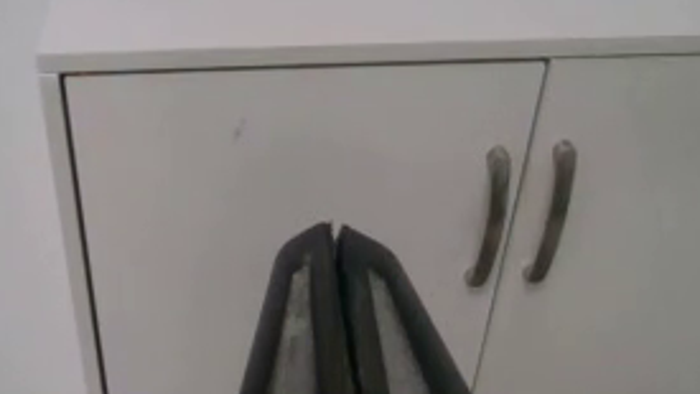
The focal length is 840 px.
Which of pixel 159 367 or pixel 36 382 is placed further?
pixel 36 382

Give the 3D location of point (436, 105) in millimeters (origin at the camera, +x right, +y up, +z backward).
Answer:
(44, 48, -458)

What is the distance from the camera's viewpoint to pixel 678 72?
48.6 centimetres

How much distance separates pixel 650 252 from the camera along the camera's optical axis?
55.3 cm

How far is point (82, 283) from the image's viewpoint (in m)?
0.448

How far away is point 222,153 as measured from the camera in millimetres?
440

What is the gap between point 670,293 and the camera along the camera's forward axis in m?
0.577

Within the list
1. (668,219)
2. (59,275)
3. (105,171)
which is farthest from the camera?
(59,275)

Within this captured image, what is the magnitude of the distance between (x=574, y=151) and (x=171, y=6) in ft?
0.777

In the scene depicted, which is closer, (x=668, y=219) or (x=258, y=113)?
(x=258, y=113)

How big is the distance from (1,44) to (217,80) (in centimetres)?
34.7

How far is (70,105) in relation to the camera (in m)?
0.406

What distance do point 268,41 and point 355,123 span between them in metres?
0.065

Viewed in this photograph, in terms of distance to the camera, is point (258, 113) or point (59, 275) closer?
point (258, 113)

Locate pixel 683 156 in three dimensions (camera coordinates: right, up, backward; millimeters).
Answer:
(193, 22, -517)

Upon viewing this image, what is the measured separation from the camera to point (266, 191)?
459 millimetres

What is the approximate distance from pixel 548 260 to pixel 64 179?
0.953 ft

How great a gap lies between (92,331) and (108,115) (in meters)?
0.131

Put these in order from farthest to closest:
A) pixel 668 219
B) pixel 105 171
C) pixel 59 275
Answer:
pixel 59 275 > pixel 668 219 > pixel 105 171

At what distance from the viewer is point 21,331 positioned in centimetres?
82.4

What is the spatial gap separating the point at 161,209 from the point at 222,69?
3.30 inches

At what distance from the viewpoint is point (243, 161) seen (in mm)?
446

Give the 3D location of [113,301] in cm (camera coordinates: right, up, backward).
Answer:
(-13.7, -6.0, -46.8)
